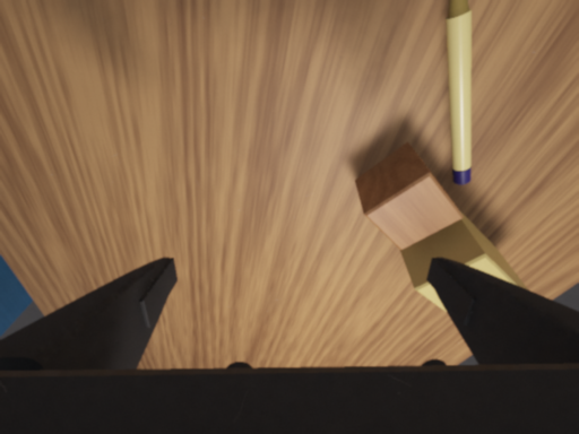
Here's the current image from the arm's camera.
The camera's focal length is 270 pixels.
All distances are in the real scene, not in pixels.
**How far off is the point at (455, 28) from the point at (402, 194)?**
About 9 cm

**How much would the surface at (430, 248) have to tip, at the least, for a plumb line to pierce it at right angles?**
About 90°

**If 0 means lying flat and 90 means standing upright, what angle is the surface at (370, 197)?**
About 90°

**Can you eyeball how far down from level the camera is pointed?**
About 51°

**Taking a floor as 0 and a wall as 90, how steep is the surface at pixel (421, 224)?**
About 0°

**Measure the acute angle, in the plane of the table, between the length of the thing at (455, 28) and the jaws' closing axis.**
About 66°

